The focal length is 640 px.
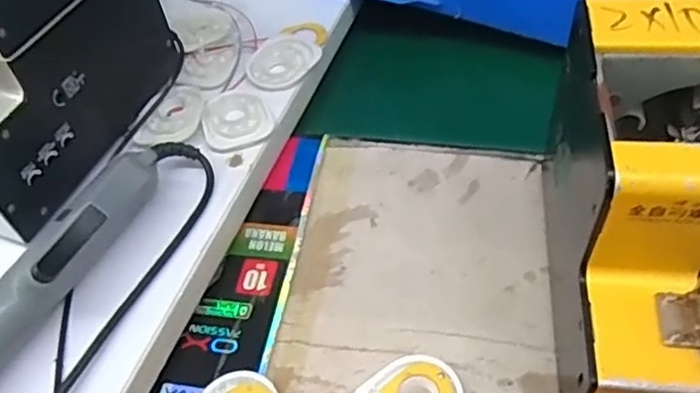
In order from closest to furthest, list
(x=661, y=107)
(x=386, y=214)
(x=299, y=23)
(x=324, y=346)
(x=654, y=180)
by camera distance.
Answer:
(x=654, y=180) < (x=661, y=107) < (x=324, y=346) < (x=386, y=214) < (x=299, y=23)

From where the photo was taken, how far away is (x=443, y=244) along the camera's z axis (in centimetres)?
41.8

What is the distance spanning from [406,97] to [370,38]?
0.207ft

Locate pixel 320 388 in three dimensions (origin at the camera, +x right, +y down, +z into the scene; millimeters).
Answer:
(-17, 109, 364)

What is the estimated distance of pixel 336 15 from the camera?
0.536 m

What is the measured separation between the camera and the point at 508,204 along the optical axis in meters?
0.432

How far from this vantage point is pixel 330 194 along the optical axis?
1.467 feet

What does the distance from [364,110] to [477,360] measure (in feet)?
0.989

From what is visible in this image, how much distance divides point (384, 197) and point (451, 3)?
19.0cm

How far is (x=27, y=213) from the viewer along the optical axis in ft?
1.287

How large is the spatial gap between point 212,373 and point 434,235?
0.538 feet

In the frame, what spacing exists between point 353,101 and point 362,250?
0.222m

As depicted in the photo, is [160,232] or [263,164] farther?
[263,164]

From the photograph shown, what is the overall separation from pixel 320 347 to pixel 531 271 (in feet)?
0.457

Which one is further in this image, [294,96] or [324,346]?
[294,96]

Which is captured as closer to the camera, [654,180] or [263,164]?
[654,180]

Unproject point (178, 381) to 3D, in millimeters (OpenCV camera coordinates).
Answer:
(-100, 108, 374)

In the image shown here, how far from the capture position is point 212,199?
42.0 centimetres

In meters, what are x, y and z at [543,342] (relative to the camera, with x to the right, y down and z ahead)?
(0.112, 0.084, 0.371)

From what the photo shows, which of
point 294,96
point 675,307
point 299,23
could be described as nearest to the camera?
point 675,307

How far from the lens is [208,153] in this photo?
44.3 cm

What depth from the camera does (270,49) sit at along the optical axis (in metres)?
0.503

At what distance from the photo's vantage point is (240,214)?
1.427ft
